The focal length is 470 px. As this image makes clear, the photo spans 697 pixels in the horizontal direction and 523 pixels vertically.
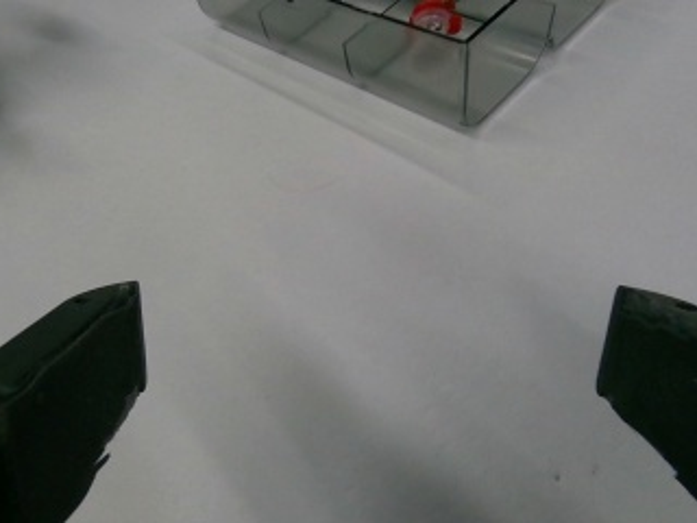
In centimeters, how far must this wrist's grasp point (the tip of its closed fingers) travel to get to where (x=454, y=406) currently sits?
5.1

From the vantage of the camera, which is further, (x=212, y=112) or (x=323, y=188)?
(x=212, y=112)

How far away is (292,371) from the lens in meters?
0.153

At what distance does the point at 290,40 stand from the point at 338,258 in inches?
5.07

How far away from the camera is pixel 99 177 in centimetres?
22.2

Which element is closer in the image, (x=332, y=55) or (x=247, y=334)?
(x=247, y=334)

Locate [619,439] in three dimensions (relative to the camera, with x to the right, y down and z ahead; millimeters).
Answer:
(71, 47, 128)

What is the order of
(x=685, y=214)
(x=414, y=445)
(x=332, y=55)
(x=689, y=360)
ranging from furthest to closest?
(x=332, y=55), (x=685, y=214), (x=414, y=445), (x=689, y=360)

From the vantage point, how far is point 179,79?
10.04 inches

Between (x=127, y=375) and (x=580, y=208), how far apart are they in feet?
0.502

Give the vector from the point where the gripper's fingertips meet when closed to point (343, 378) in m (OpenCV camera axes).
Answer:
(-0.004, 0.028, 0.036)

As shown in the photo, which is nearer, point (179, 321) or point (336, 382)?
point (336, 382)

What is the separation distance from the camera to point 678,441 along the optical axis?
0.076 m

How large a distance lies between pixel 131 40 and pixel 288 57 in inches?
4.61

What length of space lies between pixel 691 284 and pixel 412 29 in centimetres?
12.1

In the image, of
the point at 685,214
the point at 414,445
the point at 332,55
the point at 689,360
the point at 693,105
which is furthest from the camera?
the point at 332,55

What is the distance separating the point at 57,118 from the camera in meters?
0.257

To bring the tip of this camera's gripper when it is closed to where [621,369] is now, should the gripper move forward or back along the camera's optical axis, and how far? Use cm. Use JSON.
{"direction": "back", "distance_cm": 2.6}

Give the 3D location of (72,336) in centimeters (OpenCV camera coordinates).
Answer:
(-4.0, 1.1, 6.6)

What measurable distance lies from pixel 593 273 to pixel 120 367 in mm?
140

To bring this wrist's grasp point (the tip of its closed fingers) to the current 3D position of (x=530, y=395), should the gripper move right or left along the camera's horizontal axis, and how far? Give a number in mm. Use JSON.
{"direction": "right", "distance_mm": 49}

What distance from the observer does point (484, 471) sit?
12.8cm

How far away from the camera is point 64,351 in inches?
2.47

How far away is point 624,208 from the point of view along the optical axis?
0.542ft

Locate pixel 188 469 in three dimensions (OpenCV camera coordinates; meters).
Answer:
(-0.049, 0.064, 0.141)

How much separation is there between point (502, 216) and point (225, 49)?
187mm

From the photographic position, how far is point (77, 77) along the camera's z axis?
27.7cm
